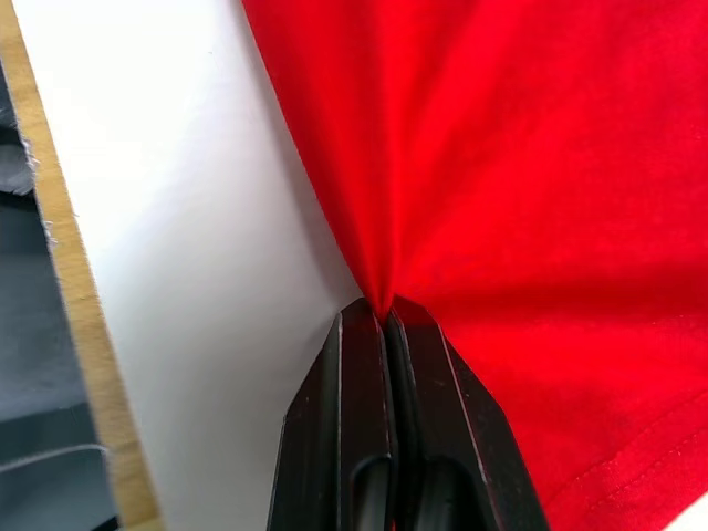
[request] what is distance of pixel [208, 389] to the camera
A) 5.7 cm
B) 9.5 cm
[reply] B
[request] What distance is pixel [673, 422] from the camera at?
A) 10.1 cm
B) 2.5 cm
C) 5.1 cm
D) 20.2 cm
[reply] A
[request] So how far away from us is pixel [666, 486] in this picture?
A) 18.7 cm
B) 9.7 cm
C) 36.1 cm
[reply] B
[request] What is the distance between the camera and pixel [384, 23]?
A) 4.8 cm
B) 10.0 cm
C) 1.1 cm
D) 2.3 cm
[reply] B
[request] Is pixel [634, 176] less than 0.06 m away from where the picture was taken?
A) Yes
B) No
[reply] B
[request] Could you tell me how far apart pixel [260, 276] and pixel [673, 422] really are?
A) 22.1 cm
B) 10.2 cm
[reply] B
